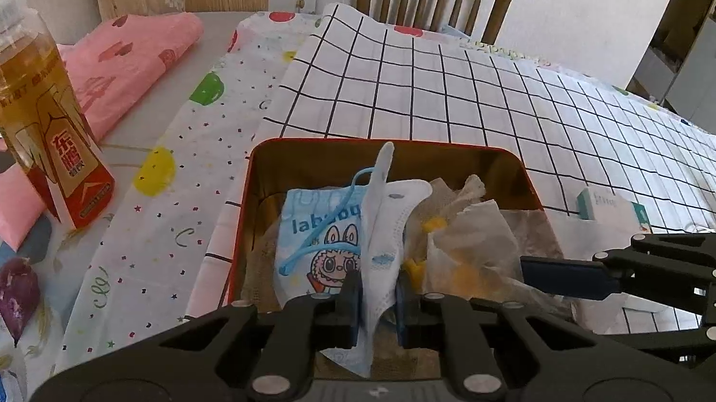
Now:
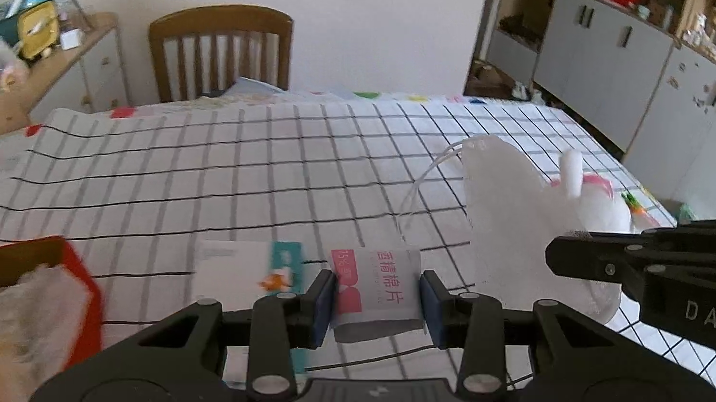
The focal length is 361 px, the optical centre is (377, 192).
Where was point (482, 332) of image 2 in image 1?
on the gripper
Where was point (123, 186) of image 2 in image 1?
[461, 108]
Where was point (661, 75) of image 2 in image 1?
out of view
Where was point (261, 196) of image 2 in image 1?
[592, 157]
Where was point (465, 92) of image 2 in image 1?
hidden
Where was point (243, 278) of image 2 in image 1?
[627, 225]
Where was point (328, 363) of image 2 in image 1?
hidden
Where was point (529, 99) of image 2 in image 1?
hidden
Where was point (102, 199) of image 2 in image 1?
[443, 114]
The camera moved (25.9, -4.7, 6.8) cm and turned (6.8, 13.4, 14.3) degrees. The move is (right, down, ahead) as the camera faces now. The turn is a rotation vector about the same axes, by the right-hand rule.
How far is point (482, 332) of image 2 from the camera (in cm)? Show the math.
Match in image 1: it moves with the camera, so can't triangulate
Depth by eye ≈ 8.0 cm
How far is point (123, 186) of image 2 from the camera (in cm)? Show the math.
Match in image 1: (461, 108)
Lens distortion: too large to triangulate
Depth by eye ≈ 32.2 cm
